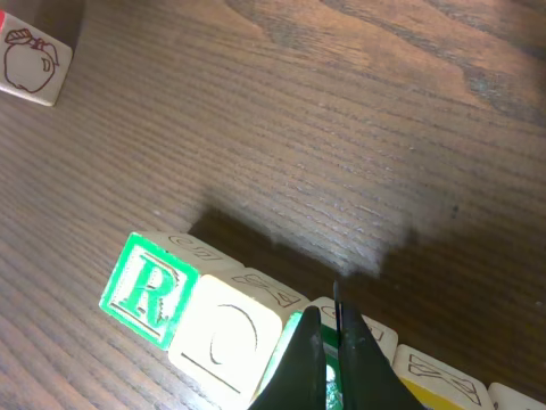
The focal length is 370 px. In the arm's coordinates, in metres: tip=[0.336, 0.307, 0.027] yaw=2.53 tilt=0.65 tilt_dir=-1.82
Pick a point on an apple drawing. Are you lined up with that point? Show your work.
Apple drawing: pixel (31, 56)
Spot straight below the gripper: (348, 320)
Error right in the image ≈ -0.135 m
Error up in the image ≈ 0.108 m
Image right, in the arm's axes = (cos(yaw), sin(yaw)) = (cos(2.53), sin(2.53)) = (-0.819, 0.574)
Image up, in the arm's axes = (-sin(yaw), cos(yaw)) = (-0.574, -0.819)
Move = error right · image right + error up · image up = -0.135 · (-0.819, 0.574) + 0.108 · (-0.574, -0.819) = (0.049, -0.166) m
New position = tip + move = (0.336, 0.307) + (0.049, -0.166) = (0.385, 0.141) m
Length of the move = √(0.049² + (-0.166)²) = 0.173 m
Lined up (within 0.02 m)? 0.173 ≥ 0.02, so no
